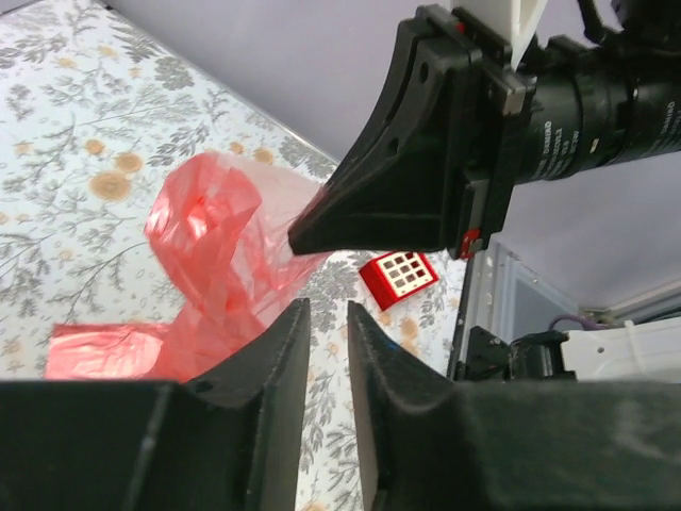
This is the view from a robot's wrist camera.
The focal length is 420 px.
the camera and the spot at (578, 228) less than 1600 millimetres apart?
Yes
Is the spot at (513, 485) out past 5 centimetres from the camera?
No
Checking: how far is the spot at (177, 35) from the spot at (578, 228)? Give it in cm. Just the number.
69.0
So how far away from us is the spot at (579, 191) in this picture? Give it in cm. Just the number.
61.4
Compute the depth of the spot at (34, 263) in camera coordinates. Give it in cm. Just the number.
38.7
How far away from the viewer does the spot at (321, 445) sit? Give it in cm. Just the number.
43.0
